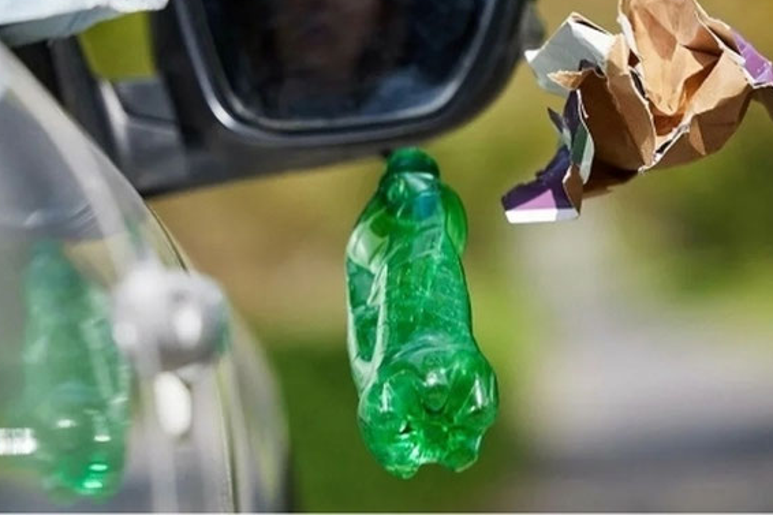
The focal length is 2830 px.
the black mirror housing at 342,55 / the crumpled paper bag at 642,96 distance: 0.65 m
nearer to lens (the black mirror housing / the green plastic bottle at 414,325): the green plastic bottle
depth of the crumpled paper bag: 1.32 m
